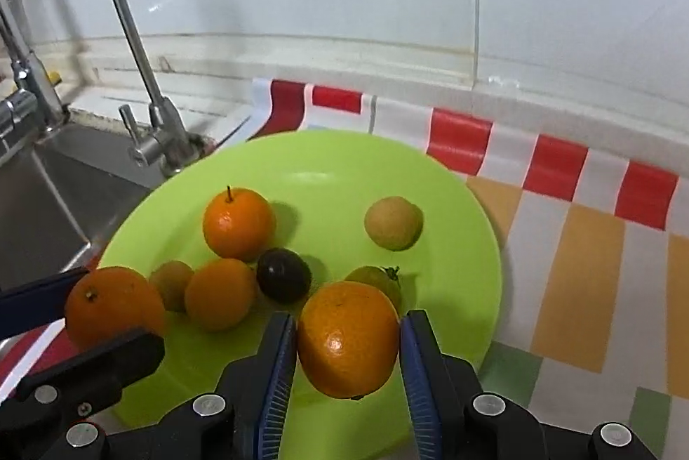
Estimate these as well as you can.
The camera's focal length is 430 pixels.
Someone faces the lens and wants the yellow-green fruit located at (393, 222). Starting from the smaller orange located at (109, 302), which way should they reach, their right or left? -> left
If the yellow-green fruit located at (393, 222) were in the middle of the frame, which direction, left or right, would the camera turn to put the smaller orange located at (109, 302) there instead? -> left
